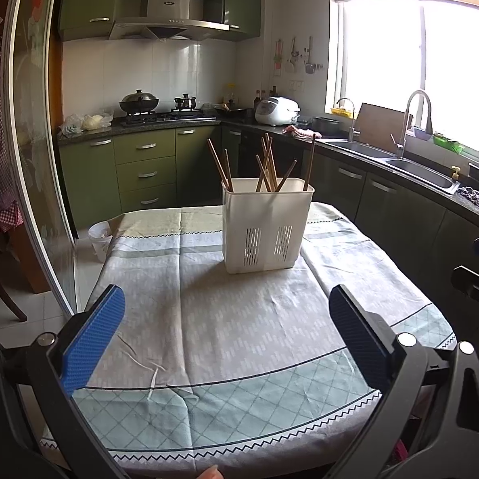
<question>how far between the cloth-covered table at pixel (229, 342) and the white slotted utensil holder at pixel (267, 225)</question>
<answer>about 7.4 in</answer>
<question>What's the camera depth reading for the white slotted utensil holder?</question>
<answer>about 15.4 in</answer>
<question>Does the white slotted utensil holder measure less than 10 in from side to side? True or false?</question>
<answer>true</answer>
